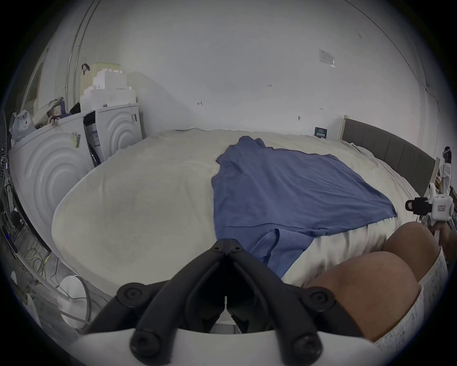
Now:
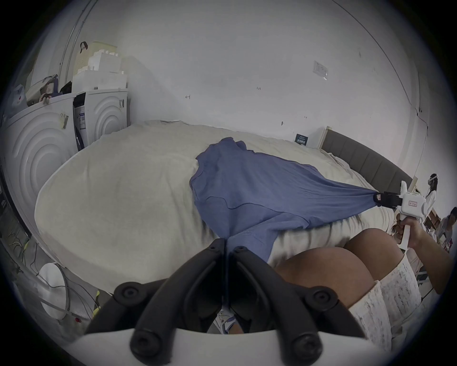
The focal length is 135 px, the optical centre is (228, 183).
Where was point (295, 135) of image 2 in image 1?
[314, 128]
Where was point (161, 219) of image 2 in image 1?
[181, 231]
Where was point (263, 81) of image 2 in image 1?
[272, 77]
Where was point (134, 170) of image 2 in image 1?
[151, 181]
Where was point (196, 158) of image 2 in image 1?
[216, 160]
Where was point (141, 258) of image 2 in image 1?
[160, 275]
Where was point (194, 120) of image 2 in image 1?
[210, 126]
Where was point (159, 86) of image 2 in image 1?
[169, 96]
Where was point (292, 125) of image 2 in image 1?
[309, 118]
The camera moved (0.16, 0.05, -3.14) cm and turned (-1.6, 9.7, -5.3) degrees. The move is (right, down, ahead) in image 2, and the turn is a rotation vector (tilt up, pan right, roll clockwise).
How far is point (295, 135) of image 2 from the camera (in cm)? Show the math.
In image 1: (314, 128)
Lens distortion: too large to triangulate
Estimated depth ~ 134.5 cm
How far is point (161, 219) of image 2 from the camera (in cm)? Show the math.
In image 1: (181, 231)
Lens distortion: too large to triangulate
Estimated depth ~ 25.7 cm
